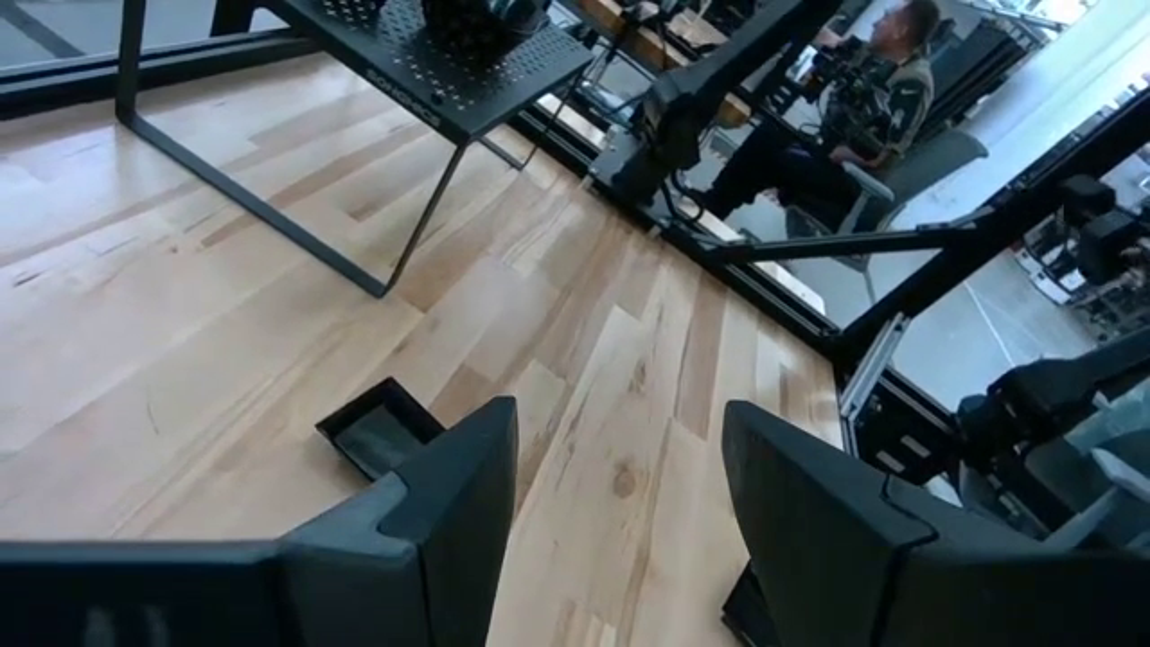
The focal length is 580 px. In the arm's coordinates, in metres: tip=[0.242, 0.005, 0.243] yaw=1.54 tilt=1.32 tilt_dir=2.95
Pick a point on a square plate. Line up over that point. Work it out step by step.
Square plate: pixel (380, 428)
Where the gripper would land: below the image
Gap right in the image: about -0.015 m
Gap up in the image: about 0.170 m
Image right, in the arm's axes = (cos(yaw), sin(yaw)) = (cos(1.54), sin(1.54)) = (0.031, 1.000)
Image up, in the arm's axes = (-sin(yaw), cos(yaw)) = (-1.000, 0.031)
Move = gap right * image right + gap up * image up = -0.015 * (0.031, 1.000) + 0.170 * (-1.000, 0.031) = (-0.170, -0.010) m
New position = tip + move = (0.242, 0.005) + (-0.170, -0.010) = (0.072, -0.005) m
Length of the move = sqrt((-0.170)^2 + (-0.010)^2) = 0.170 m
Lined up before the move (within 0.02 m)? 0.170 >= 0.02, so no
